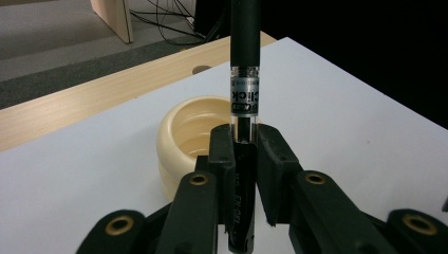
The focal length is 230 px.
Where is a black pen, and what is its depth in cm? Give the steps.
Location: (244, 30)
Endpoints: (231, 126), (255, 126)
Size in the image = 255 - 231 = 24 px
Real size ~ 1.0 cm
Depth = focal length * real size / size in the image = 230 * 1.0 / 24 = 9.6 cm
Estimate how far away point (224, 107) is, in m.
0.231
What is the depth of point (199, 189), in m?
0.065
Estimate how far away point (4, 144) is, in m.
0.286
